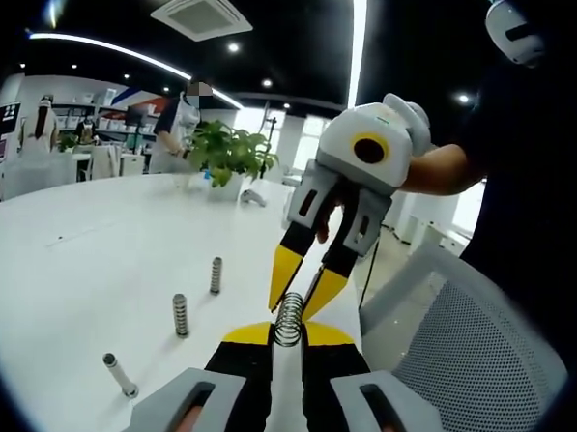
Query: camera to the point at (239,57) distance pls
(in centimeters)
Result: Roughly 294.3 cm from the viewpoint.
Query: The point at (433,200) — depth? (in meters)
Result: I'd estimate 3.907 m.
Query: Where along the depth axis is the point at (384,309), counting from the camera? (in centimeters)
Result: The point at (384,309) sits about 28.4 cm away.
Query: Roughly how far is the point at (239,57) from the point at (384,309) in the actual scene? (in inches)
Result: Estimated: 168.9 in.
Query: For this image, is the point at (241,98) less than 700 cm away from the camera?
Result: yes
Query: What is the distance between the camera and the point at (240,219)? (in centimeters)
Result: Close to 63.7 cm.
